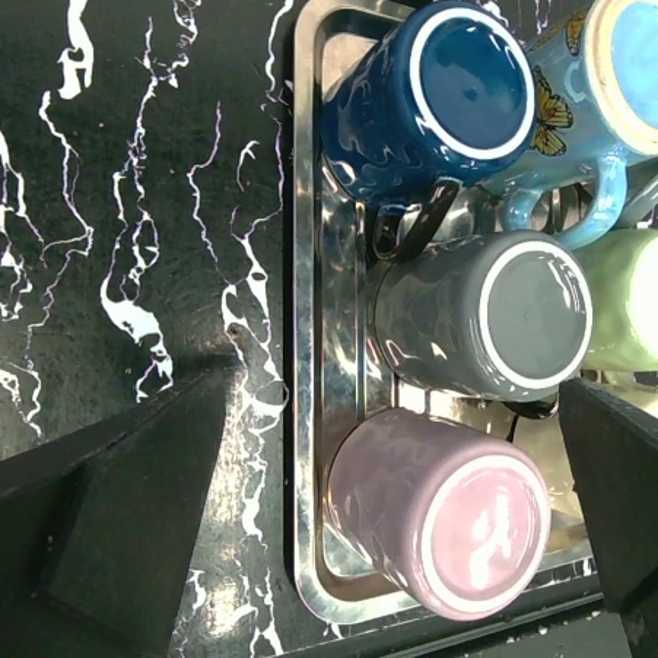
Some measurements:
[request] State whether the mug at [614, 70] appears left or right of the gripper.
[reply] right
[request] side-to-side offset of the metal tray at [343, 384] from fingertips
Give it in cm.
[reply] left by 3.1 centimetres
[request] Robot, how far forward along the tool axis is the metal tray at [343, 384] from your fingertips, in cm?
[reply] 9.3 centimetres
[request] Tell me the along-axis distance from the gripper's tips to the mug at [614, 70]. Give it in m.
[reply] 0.176 metres
